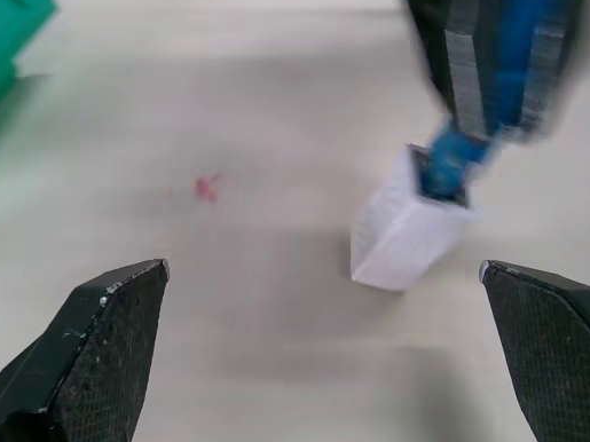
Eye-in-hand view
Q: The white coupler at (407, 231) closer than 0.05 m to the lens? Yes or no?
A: No.
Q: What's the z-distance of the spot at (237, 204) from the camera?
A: The spot at (237, 204) sits about 0.14 m away.
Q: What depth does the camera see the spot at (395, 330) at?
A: 0.12 m or so.
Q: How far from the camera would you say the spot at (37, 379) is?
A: The spot at (37, 379) sits about 0.06 m away.
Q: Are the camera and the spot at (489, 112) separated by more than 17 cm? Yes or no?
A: No.
